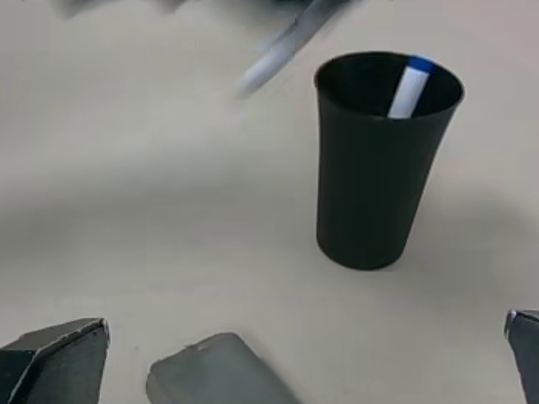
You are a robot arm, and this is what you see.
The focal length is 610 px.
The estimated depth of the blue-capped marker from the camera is 330 mm.
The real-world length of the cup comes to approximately 123 mm.
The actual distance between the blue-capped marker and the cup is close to 51 mm.
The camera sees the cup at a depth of 331 mm.
